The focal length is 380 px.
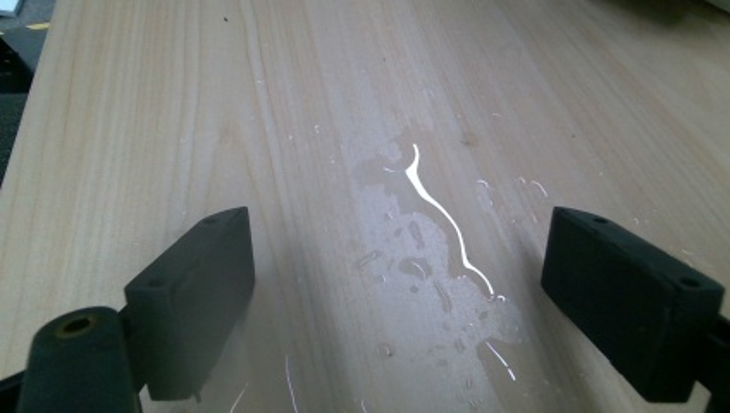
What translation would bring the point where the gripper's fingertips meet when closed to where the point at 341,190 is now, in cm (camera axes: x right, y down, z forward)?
(-1.6, -1.1, 0.4)

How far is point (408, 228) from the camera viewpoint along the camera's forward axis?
0.110m

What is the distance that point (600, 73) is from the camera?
5.54 inches

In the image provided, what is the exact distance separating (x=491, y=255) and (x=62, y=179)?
136 millimetres

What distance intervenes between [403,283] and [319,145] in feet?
0.177

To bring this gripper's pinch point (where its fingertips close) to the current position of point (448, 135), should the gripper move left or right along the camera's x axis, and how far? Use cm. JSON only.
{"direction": "right", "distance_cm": 2.0}

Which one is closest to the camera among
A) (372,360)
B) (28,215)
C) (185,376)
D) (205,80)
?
(185,376)

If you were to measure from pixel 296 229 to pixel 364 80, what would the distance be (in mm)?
65

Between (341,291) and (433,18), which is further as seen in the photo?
(433,18)

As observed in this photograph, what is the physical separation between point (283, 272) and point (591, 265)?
0.243ft

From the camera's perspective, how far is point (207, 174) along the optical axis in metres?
0.120

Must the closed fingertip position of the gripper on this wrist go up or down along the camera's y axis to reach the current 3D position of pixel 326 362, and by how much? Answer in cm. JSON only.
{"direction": "down", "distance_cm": 3.2}

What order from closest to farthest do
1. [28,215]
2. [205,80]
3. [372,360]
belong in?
[372,360], [28,215], [205,80]

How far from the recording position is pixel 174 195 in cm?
11.6

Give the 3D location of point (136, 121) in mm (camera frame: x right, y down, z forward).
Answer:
(-80, -30, 131)

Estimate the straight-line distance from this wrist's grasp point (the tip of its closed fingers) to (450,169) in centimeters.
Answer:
2.7

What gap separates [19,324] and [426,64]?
150 mm

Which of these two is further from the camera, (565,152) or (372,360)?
(565,152)

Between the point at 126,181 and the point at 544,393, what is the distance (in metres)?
0.133

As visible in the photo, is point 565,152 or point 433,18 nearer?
point 565,152

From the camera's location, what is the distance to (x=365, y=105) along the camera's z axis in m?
0.134

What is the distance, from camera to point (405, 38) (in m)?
0.152

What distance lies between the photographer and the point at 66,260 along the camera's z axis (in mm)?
106

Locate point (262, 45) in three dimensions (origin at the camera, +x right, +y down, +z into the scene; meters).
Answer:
(-0.041, -0.065, 0.151)

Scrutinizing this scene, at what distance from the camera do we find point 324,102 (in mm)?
135

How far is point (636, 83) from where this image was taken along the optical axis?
13.8cm

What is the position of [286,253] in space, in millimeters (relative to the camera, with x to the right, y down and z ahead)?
(-22, 14, 106)
